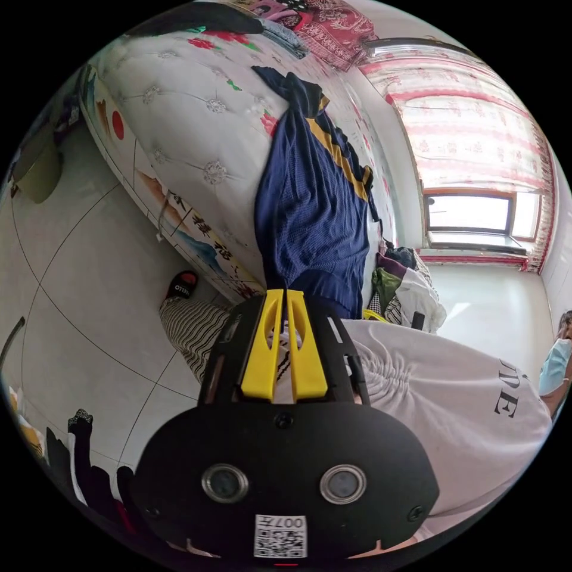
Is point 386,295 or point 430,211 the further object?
point 430,211

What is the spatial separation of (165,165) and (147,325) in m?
0.864

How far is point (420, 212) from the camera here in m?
1.617

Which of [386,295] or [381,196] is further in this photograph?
[381,196]

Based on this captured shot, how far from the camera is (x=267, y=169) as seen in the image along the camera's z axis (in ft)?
0.771

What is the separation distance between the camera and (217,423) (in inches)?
1.70

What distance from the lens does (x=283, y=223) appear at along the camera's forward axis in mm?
268

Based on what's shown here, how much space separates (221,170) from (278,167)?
0.348 feet

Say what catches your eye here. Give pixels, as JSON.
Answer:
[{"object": "bright window", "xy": [471, 214]}]

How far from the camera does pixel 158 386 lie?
722 millimetres

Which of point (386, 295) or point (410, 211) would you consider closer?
point (386, 295)

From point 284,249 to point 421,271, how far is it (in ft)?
3.130

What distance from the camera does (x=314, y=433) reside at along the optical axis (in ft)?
0.139

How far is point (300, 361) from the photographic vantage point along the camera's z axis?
0.237 ft

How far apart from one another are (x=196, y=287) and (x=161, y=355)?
1.516ft

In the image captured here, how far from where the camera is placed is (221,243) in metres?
0.343

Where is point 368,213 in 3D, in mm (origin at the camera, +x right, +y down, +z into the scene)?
(398, -379, 725)

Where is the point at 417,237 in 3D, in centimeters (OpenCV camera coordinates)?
(183.4, -74.7, 188.7)
